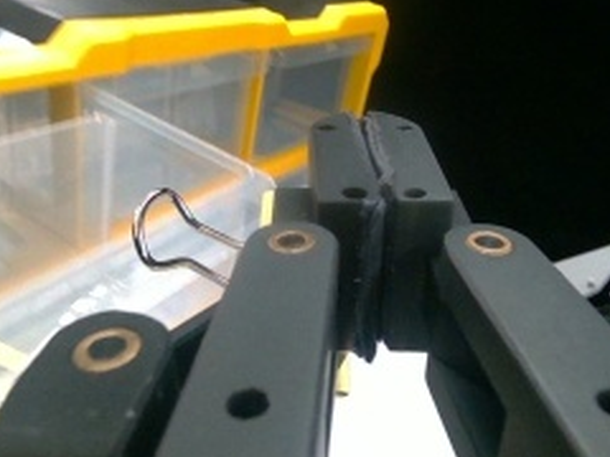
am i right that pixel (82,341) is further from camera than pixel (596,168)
no
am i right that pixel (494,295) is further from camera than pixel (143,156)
no
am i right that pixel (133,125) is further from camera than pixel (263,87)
no
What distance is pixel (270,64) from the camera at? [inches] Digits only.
12.3
